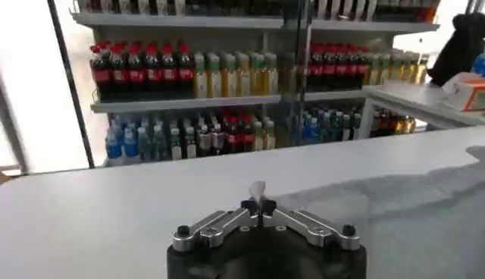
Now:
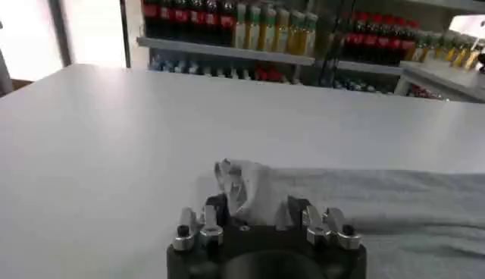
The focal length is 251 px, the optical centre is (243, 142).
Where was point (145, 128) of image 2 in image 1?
out of view
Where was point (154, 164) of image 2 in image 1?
out of view
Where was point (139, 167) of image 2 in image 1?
out of view
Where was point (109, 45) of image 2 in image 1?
[61, 110]
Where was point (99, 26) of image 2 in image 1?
[47, 93]
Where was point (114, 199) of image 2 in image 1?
out of view
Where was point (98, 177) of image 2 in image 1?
out of view
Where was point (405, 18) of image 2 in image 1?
[356, 45]
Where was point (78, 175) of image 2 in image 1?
out of view
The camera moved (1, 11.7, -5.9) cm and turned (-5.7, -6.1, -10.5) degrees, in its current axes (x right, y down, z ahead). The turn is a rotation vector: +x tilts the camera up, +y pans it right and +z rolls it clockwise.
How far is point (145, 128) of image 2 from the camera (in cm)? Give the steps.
In image 1: out of view, so can't triangulate
Depth by eye ≈ 29.4 cm
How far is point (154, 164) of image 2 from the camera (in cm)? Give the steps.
In image 1: out of view, so can't triangulate
Depth by eye ≈ 24.3 cm
